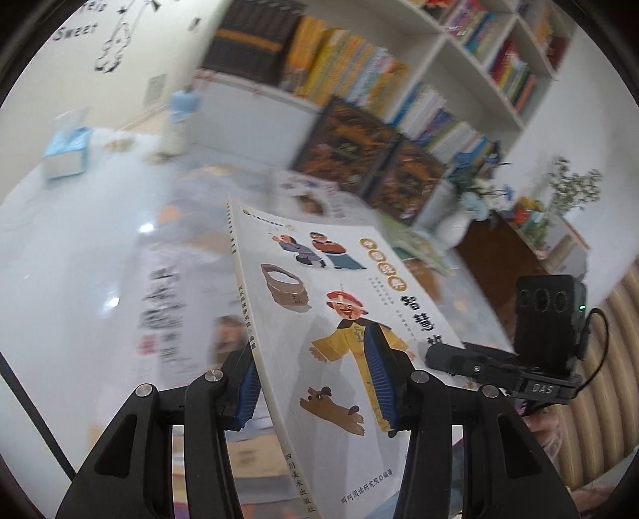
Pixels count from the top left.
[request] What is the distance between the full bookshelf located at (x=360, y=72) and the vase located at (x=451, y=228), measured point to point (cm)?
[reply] 56.6 cm
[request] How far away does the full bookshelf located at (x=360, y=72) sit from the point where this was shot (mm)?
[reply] 481 mm
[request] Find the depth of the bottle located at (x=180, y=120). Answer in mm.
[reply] 360 mm
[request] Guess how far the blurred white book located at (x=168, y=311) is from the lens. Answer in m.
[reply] 0.191 m
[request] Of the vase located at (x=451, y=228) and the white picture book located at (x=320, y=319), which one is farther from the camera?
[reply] the vase
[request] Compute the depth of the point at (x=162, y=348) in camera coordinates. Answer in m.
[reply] 0.165 m
